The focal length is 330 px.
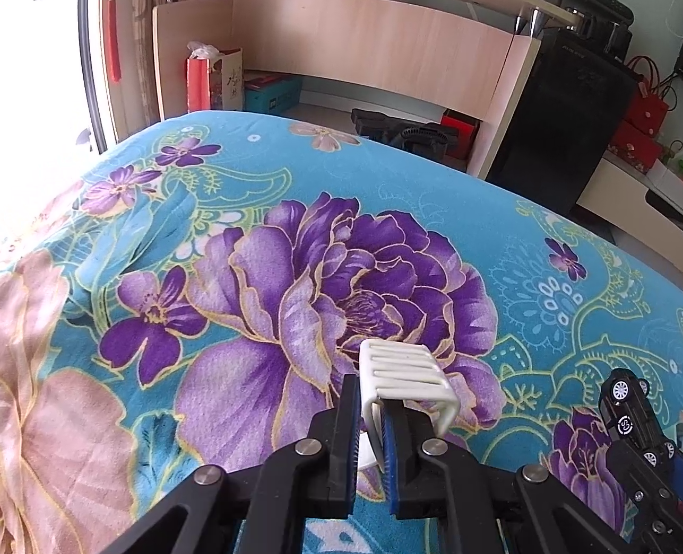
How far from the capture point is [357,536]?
0.10 meters

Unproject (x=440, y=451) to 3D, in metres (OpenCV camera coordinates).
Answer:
(0.024, 0.043, 0.069)

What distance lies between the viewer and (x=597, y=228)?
1.12 meters

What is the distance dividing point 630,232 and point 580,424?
4.407 feet

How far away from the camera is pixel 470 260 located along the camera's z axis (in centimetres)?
22.1

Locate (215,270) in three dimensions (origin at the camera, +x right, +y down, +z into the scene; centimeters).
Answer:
(-7.7, -0.5, 19.0)

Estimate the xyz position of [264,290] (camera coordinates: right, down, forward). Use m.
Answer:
(-0.045, 0.007, 0.186)

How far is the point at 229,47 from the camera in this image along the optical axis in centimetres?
116.6

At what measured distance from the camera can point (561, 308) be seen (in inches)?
7.87

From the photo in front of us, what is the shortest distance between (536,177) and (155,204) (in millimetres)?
1193

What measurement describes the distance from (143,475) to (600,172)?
137.6 centimetres

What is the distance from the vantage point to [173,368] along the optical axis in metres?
0.15

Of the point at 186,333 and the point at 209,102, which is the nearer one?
the point at 186,333

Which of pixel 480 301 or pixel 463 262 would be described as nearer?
pixel 480 301

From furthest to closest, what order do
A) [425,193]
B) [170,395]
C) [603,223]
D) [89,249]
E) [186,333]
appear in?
1. [603,223]
2. [425,193]
3. [89,249]
4. [186,333]
5. [170,395]

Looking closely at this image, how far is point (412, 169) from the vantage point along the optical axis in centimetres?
29.7

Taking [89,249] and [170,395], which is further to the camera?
[89,249]

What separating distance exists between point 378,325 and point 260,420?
0.08 meters

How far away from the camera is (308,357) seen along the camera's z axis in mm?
161

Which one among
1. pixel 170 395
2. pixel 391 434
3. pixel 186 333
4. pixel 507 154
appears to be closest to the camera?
pixel 391 434

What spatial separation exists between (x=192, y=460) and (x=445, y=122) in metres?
1.37

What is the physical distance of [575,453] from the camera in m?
0.13

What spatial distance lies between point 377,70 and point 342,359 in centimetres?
130.9
